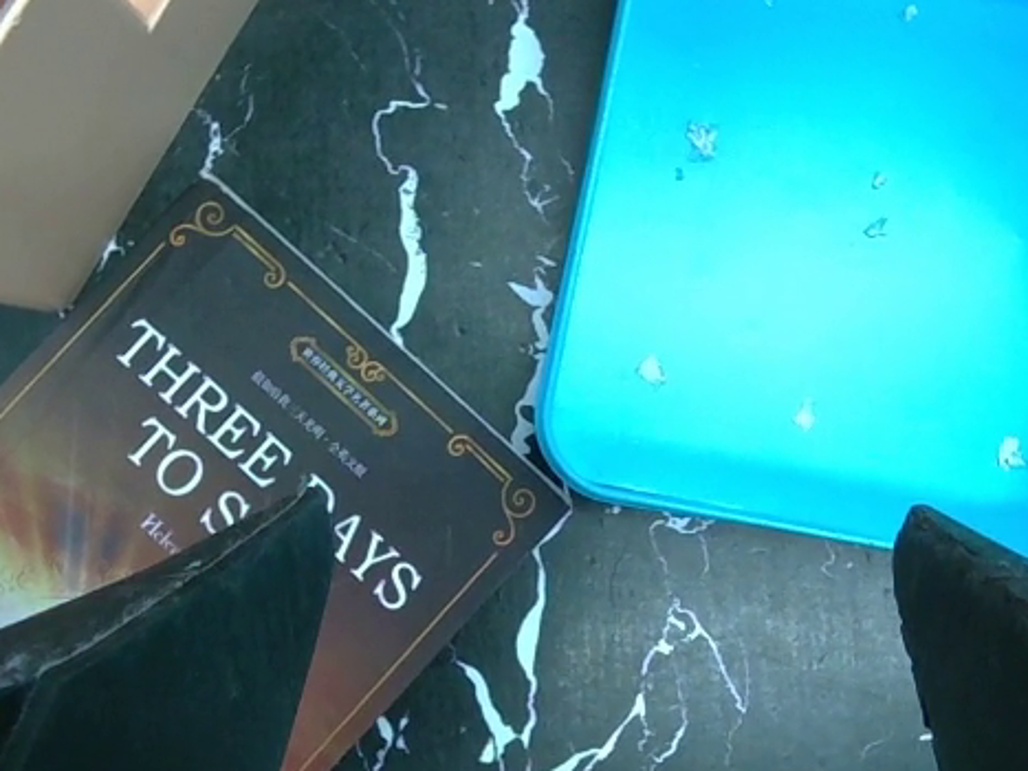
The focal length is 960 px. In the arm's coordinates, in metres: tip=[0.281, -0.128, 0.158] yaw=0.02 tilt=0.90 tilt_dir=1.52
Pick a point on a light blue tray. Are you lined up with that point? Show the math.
Light blue tray: pixel (927, 254)
Going straight down, the gripper lands at: (578, 475)
Offset right in the picture: about 0.112 m
Offset up in the picture: about 0.065 m
Picture right, in the arm's axes = (cos(yaw), sin(yaw)) = (cos(0.02), sin(0.02)) = (1.000, 0.020)
Picture up, in the arm's axes = (-sin(yaw), cos(yaw)) = (-0.020, 1.000)
Move = offset right * picture right + offset up * picture up = 0.112 * (1.000, 0.020) + 0.065 * (-0.020, 1.000) = (0.111, 0.067) m
Target = tip + move = (0.281, -0.128) + (0.111, 0.067) = (0.392, -0.061) m
Distance to move = sqrt(0.111^2 + 0.067^2) = 0.130 m
Lined up (within 0.02 m)? 0.130 >= 0.02, so no
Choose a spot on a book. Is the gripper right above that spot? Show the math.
Book: pixel (221, 393)
Going straight down, the gripper lands at: (578, 475)
Offset right in the picture: about -0.101 m
Offset up in the picture: about 0.021 m
Picture right, in the arm's axes = (cos(yaw), sin(yaw)) = (cos(0.02), sin(0.02)) = (1.000, 0.020)
Picture up, in the arm's axes = (-sin(yaw), cos(yaw)) = (-0.020, 1.000)
Move = offset right * picture right + offset up * picture up = -0.101 * (1.000, 0.020) + 0.021 * (-0.020, 1.000) = (-0.101, 0.019) m
Target = tip + move = (0.281, -0.128) + (-0.101, 0.019) = (0.180, -0.109) m
Distance to move = sqrt((-0.101)^2 + 0.019^2) = 0.103 m
Lined up (within 0.02 m)? 0.103 >= 0.02, so no
